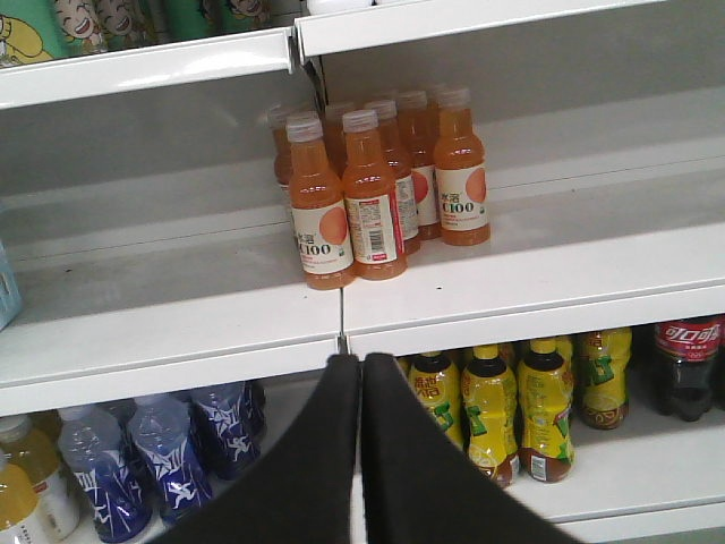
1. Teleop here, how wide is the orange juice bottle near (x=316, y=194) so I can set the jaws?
0.057 meters.
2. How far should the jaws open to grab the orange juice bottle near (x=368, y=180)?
0.057 meters.
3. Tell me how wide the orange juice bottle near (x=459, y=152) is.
0.059 meters.
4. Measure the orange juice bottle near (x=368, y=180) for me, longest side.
0.199 meters.
